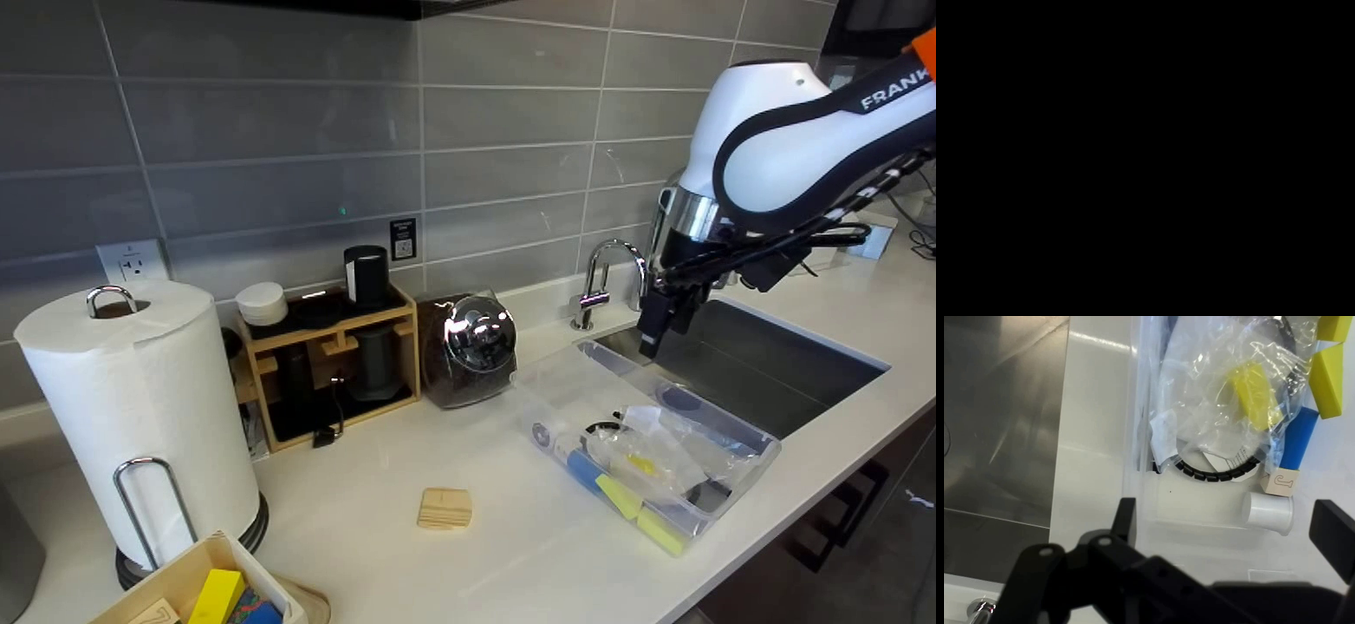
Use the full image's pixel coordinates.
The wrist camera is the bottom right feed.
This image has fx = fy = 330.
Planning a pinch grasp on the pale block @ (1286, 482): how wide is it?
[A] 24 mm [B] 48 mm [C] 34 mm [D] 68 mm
C

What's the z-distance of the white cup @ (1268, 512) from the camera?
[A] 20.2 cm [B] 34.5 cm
B

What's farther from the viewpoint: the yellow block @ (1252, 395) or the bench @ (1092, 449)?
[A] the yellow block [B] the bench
B

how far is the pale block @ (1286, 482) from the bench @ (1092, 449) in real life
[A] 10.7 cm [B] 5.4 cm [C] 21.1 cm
C

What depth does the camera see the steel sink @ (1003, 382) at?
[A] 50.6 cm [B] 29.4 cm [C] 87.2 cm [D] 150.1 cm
A

